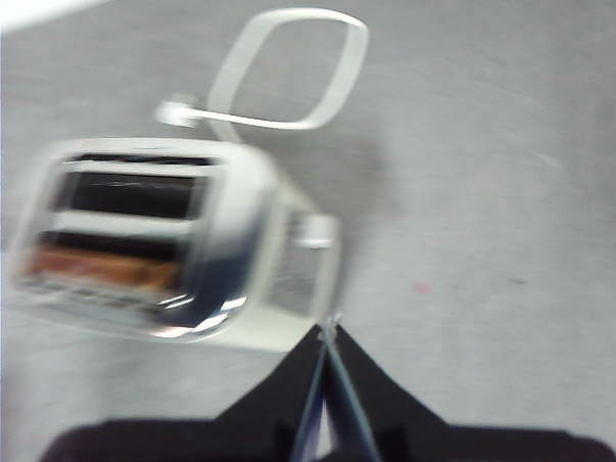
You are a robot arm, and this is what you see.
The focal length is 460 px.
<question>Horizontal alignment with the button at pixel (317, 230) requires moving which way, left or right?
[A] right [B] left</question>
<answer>[B]</answer>
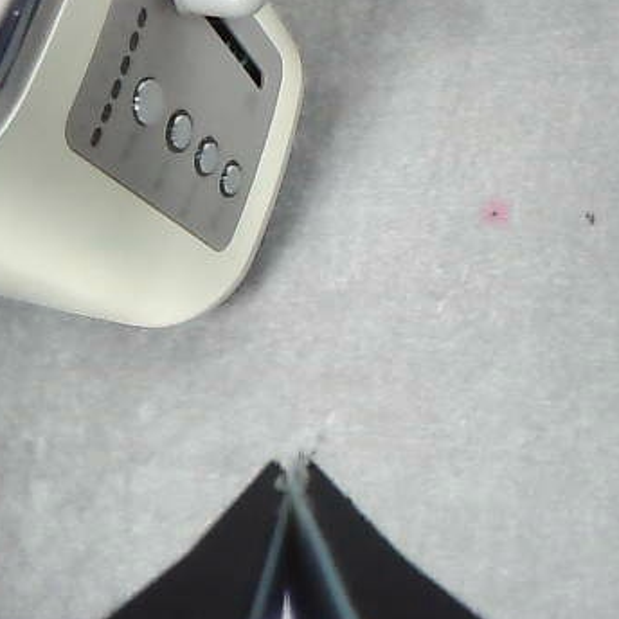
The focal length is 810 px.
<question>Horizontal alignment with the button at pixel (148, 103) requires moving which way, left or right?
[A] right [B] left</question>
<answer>[B]</answer>
